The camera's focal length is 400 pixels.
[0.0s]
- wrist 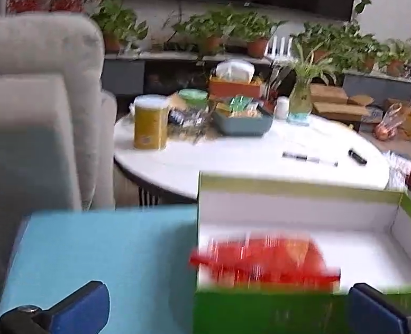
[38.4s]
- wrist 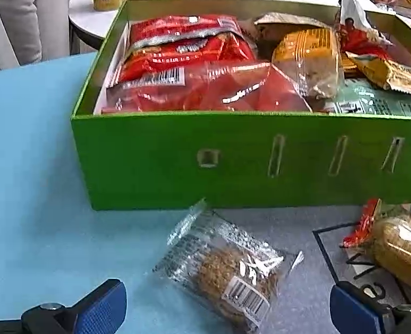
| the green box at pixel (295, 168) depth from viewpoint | 22.2 centimeters |
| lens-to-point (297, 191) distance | 23.3 centimeters |
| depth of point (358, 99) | 25.5 centimeters |
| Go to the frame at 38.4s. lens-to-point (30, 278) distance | 20.1 centimeters |
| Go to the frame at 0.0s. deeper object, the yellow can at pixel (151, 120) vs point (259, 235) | The yellow can at pixel (151, 120) |
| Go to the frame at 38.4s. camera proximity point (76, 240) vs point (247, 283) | Point (247, 283) |
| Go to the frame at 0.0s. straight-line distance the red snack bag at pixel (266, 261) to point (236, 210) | 17.9 centimeters |
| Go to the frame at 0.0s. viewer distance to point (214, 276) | 30.6 centimeters |
